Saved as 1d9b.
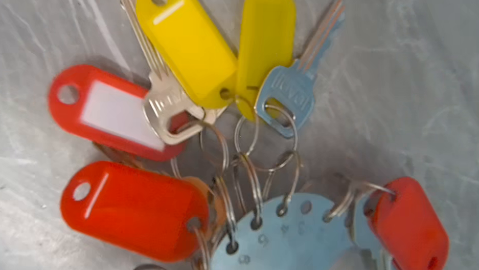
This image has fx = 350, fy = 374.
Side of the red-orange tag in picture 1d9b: left.
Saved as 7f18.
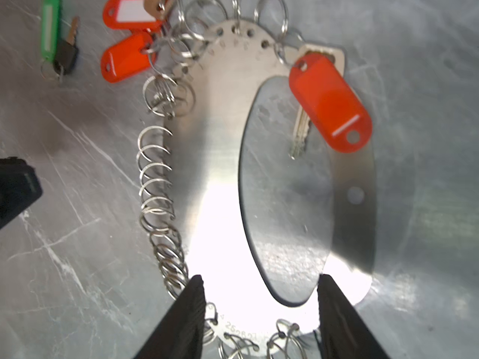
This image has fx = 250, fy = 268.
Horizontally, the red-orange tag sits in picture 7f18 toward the right.
